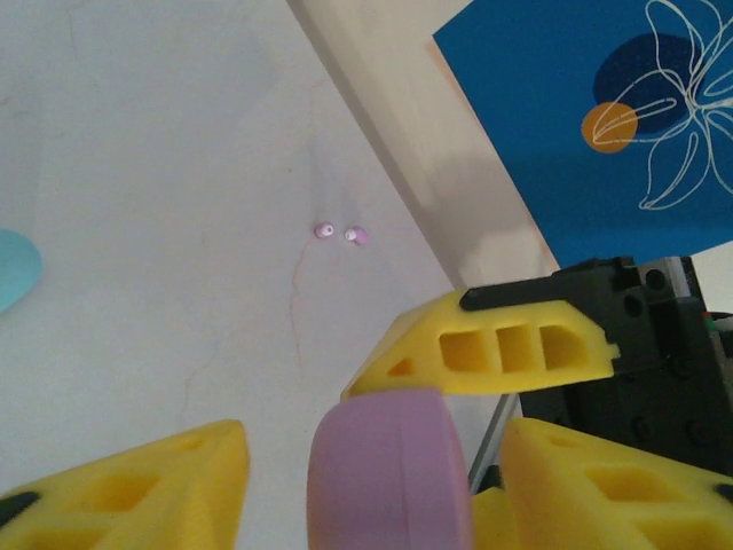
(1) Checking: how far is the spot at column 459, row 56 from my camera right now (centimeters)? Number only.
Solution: 60.9
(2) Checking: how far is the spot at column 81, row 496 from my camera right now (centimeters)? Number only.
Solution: 6.3
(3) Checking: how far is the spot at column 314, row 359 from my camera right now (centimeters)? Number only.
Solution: 40.1
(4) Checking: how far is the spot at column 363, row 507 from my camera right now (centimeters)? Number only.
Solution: 7.8
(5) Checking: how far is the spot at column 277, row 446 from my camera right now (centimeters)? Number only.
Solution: 34.0
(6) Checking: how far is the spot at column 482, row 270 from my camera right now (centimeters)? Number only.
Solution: 69.6
